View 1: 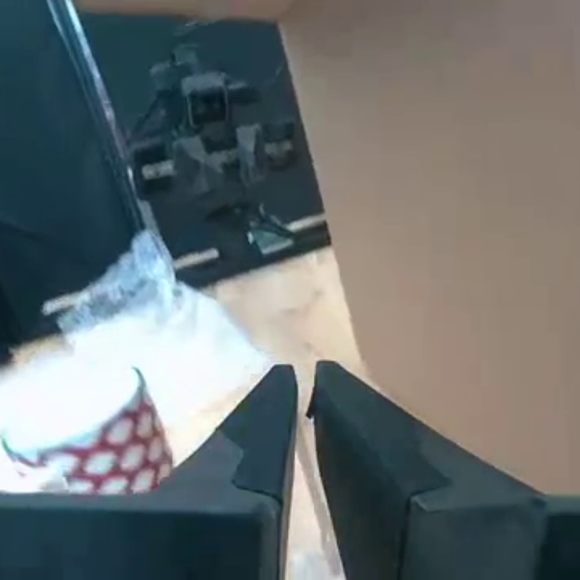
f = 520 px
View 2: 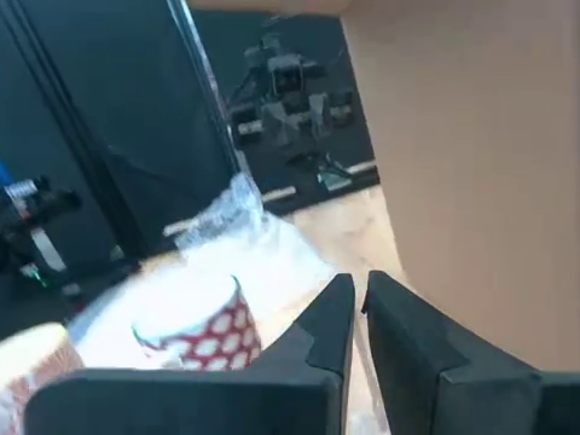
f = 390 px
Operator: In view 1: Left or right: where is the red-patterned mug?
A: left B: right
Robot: A: left
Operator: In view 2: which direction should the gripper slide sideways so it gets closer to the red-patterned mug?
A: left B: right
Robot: A: left
